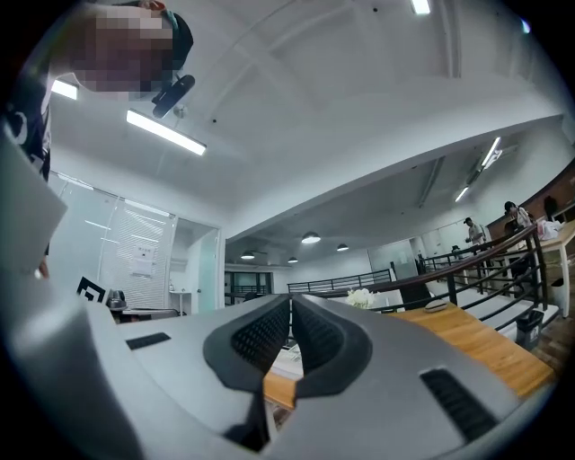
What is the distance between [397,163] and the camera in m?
1.158

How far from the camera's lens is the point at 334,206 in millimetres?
4543

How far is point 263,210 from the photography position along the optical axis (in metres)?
2.328

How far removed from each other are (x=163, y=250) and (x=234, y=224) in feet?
4.836

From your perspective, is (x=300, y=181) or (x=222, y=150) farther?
(x=222, y=150)

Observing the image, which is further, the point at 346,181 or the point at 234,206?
the point at 234,206

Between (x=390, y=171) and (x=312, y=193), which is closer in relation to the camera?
(x=390, y=171)

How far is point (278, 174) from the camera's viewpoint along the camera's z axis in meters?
2.342

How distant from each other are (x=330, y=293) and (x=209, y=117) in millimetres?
3351

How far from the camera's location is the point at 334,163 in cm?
167.0

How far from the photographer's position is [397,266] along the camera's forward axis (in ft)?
17.585

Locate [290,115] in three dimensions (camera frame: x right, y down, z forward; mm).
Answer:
(17, -2068, 2039)

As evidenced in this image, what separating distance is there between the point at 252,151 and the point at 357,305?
3123mm

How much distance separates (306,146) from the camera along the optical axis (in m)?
2.072

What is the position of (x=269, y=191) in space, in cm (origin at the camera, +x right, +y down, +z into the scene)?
(-35.0, -67.6, 235.8)

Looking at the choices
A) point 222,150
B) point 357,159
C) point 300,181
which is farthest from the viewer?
point 222,150

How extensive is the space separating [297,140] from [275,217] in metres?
1.496

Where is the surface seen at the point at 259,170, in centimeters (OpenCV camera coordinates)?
(-66.1, -129.2, 277.9)

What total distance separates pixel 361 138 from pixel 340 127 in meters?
0.489

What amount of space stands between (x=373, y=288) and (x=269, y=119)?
2990 millimetres

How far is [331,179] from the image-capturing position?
5.386ft

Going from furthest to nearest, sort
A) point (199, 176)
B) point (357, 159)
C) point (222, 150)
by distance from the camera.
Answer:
point (199, 176) → point (222, 150) → point (357, 159)

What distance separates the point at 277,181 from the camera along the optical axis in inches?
91.23
